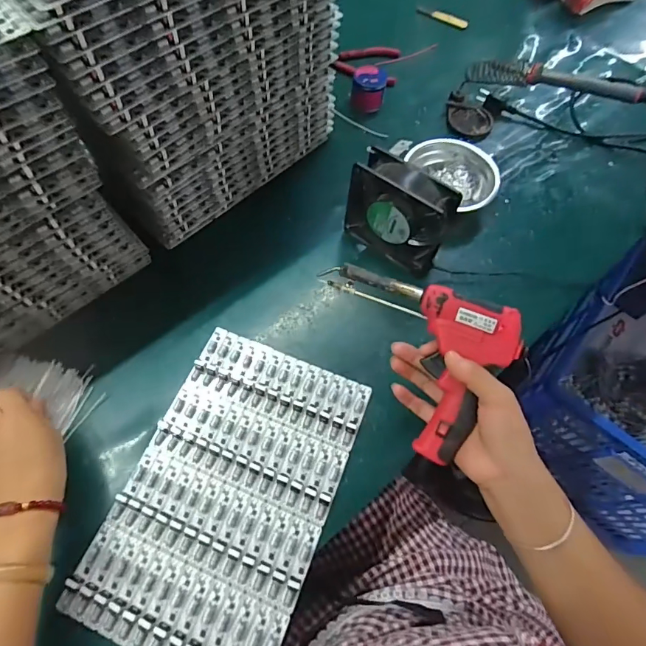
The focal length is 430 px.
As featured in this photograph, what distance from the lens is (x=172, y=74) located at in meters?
0.391

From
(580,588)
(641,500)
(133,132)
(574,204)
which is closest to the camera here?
(580,588)

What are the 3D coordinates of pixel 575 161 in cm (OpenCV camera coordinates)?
(37.3, -23.9, 66.0)

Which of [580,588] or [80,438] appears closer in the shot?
[580,588]

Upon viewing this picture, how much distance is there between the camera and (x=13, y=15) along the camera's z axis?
294 mm

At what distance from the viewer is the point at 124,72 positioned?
1.178ft

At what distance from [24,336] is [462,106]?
692 millimetres

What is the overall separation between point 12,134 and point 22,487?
28.9cm

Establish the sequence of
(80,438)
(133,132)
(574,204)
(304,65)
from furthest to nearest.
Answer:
(574,204) > (304,65) > (80,438) > (133,132)

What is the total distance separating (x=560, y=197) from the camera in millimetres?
626

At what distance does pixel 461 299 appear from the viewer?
15.25 inches

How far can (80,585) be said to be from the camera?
0.378 metres

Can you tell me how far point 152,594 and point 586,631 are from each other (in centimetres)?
35.6

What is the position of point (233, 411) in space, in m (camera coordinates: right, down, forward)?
(-0.097, 0.095, 0.466)

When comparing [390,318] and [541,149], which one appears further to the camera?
[541,149]

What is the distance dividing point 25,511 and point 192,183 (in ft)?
1.219

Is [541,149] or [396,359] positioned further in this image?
[541,149]

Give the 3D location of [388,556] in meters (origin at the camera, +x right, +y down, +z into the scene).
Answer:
(0.074, 0.267, 0.508)

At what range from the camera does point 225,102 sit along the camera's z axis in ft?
1.514

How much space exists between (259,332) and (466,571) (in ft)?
1.191

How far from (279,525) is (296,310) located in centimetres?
24.3

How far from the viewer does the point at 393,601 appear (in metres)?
0.460

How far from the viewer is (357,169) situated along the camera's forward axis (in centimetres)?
48.6
